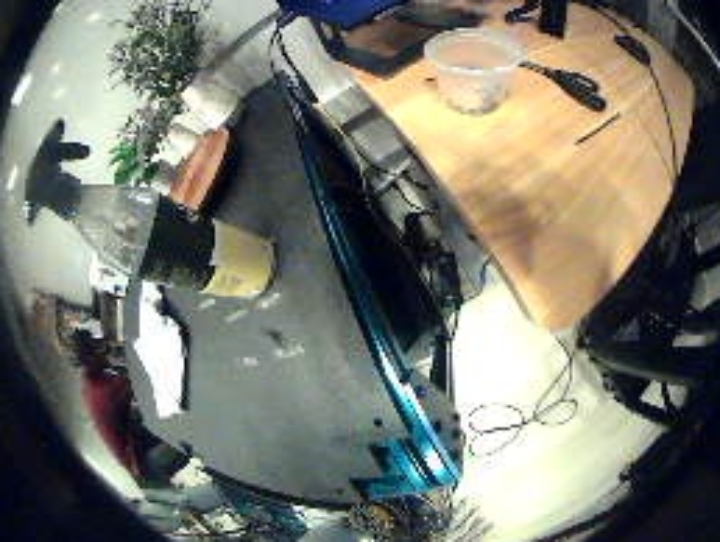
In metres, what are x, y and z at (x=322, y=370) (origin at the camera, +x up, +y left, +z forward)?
(-0.105, 0.040, 0.217)

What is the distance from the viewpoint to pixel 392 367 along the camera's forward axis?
206mm

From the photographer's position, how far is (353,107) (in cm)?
61.0

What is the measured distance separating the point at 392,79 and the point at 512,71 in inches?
8.33

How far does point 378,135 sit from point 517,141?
79.0 centimetres

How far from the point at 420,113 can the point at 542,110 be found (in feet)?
0.58

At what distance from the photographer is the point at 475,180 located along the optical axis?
18.9 cm

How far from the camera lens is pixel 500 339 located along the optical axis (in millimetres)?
819

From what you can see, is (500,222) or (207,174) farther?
(207,174)

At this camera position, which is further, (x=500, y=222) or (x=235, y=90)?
(x=235, y=90)

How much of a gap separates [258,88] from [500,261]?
0.72m

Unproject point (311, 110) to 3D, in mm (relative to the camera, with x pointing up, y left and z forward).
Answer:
(525, 178, 560)

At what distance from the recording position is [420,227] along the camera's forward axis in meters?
0.98

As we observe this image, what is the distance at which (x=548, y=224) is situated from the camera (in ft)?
0.51

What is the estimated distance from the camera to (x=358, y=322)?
0.691ft

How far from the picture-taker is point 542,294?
6.05 inches

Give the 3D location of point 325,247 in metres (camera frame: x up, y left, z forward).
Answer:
(0.026, 0.040, 0.235)

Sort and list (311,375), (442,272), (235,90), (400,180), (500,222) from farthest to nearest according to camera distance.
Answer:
(400,180) > (442,272) > (235,90) > (311,375) > (500,222)

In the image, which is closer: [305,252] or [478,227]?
[478,227]

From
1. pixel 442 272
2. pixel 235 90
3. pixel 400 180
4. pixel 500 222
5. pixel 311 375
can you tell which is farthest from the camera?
pixel 400 180

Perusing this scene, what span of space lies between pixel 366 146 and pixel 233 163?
0.66 m

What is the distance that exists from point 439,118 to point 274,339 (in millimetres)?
348

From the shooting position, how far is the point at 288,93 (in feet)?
1.16
